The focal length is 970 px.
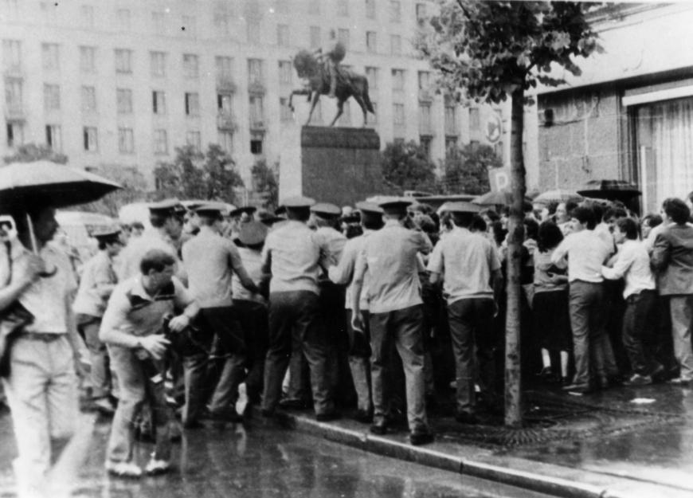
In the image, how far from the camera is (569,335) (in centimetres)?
1041

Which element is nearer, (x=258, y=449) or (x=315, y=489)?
(x=315, y=489)

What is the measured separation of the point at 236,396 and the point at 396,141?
55.0 meters

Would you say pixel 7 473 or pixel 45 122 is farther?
pixel 45 122

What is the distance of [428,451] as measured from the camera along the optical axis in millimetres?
7617

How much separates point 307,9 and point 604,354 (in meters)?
24.5

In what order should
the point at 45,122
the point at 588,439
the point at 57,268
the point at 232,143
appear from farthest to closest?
1. the point at 232,143
2. the point at 45,122
3. the point at 588,439
4. the point at 57,268

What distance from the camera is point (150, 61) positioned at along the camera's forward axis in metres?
45.7

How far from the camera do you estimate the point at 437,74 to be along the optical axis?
9.81 metres

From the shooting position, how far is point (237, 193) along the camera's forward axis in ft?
178

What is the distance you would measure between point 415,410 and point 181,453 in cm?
197

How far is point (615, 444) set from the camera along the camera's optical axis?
24.9ft

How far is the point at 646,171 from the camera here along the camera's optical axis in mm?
17406

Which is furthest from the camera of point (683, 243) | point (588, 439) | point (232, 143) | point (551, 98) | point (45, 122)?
point (232, 143)

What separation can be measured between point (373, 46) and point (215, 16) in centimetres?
656

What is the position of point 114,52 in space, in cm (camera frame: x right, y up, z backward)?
(-981, 831, -4106)

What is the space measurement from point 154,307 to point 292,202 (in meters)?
2.32

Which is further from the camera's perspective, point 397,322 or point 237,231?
point 237,231

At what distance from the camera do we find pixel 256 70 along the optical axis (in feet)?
163

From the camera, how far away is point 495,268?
29.3ft

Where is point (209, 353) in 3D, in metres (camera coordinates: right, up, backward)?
(-1.31, -1.00, -9.35)

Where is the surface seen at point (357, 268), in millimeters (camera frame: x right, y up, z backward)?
(93, -166, -8438)

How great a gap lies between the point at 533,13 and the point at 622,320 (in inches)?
162
